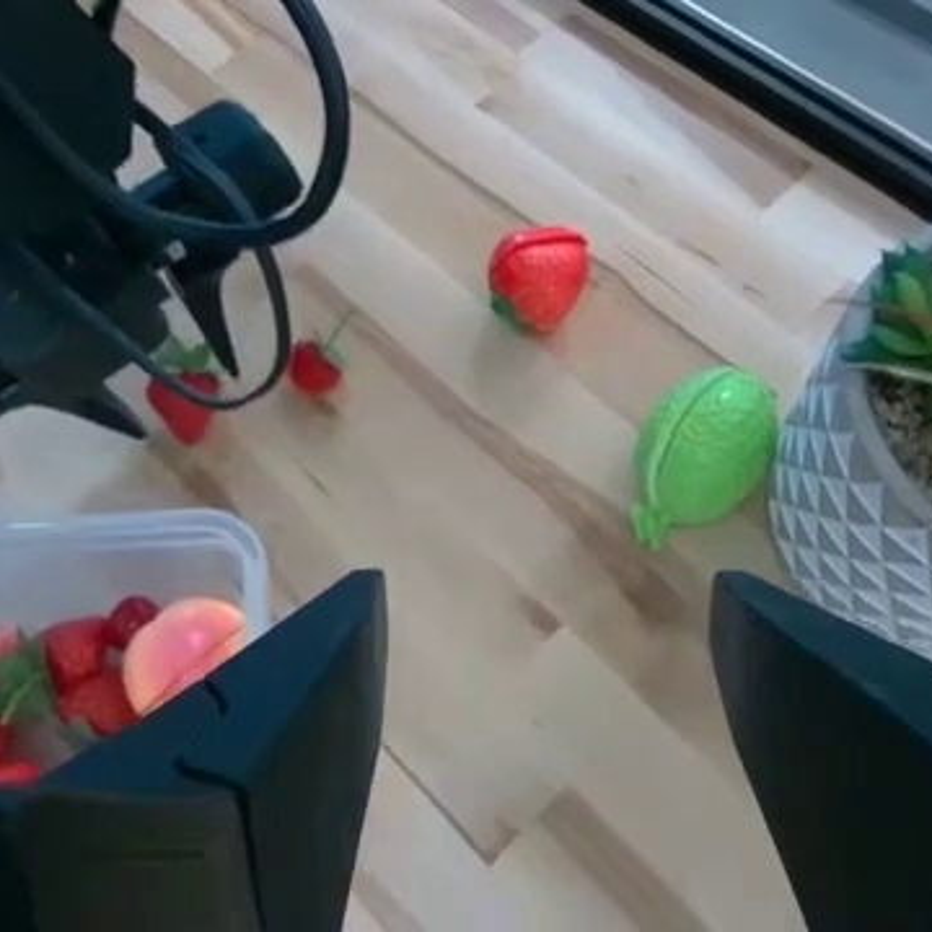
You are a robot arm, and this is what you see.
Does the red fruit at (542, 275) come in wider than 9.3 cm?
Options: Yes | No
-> No
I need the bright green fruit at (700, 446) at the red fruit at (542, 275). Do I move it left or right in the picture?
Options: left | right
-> left
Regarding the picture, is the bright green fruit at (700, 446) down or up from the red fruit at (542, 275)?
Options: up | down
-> down
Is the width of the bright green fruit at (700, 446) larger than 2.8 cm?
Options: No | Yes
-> Yes
